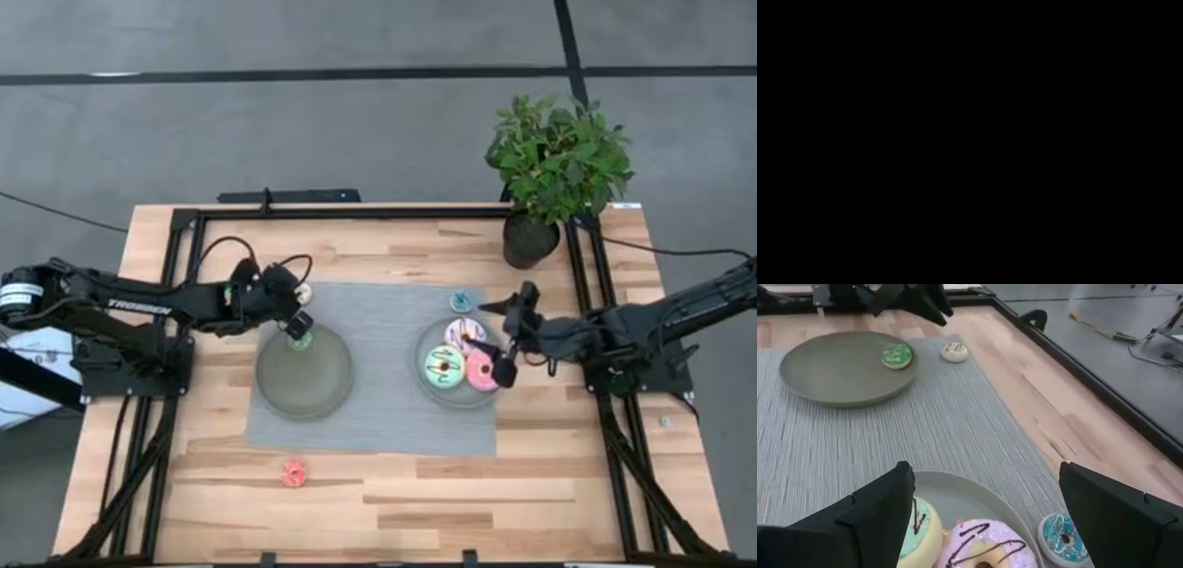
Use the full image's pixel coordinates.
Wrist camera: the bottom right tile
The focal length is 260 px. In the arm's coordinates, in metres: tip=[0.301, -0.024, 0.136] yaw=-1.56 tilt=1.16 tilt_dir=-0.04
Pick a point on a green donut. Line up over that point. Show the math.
Green donut: at (897, 356)
Where the gripper would land: (958, 563)
Gap right in the image ≈ -0.103 m
Gap up in the image ≈ 0.307 m
Image right, in the arm's axes = (cos(yaw), sin(yaw)) = (cos(-1.56), sin(-1.56)) = (0.011, -1.000)
Image up, in the arm's axes = (-sin(yaw), cos(yaw)) = (1.000, 0.011)
Move = gap right × image right + gap up × image up = -0.103 × (0.011, -1.000) + 0.307 × (1.000, 0.011) = (0.306, 0.106) m
Goal = tip + move = (0.301, -0.024) + (0.306, 0.106) = (0.607, 0.082) m
Length of the move = √(0.306² + 0.106²) = 0.324 m
Lined up already (within 0.02 m)? 0.324 ≥ 0.02, so no
